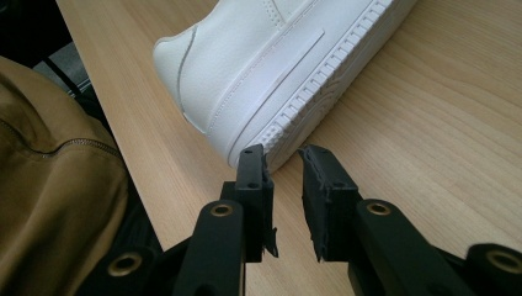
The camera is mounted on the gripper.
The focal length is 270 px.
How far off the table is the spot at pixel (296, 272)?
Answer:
0.0 cm
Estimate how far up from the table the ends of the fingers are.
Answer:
7.6 cm
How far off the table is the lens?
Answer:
17.7 cm
